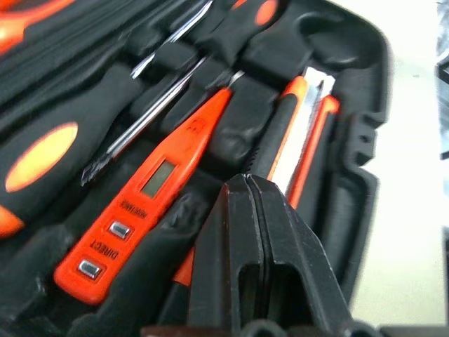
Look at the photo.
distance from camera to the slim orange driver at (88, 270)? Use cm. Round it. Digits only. 8
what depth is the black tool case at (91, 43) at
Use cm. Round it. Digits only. 12
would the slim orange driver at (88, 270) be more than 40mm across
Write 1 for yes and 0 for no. 0
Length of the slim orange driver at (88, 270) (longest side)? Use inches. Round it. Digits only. 4
